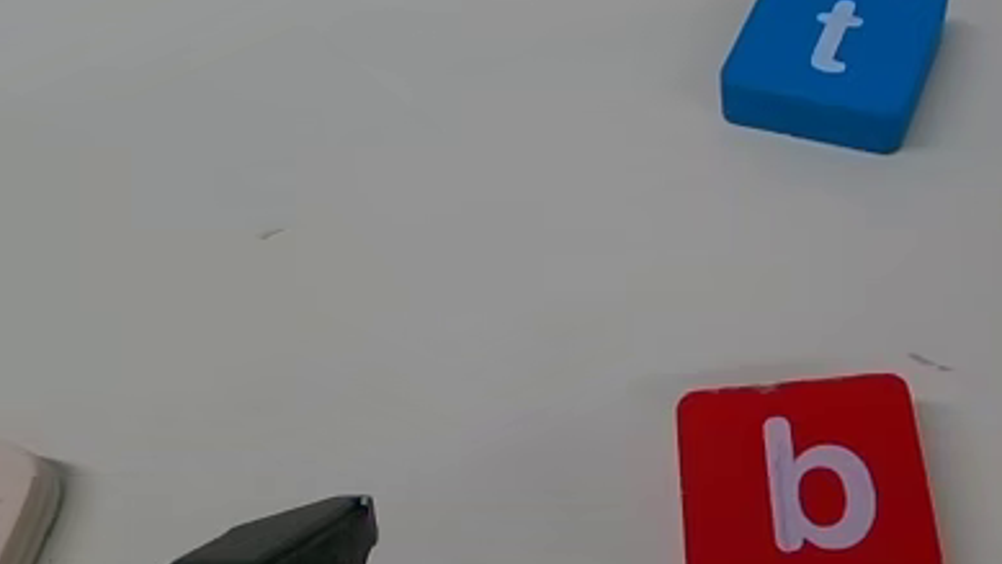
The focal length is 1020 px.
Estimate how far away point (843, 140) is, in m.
0.172
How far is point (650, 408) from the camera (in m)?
0.155
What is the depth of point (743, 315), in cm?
16.2
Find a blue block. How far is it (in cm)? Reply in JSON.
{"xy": [828, 63], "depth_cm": 16.9}
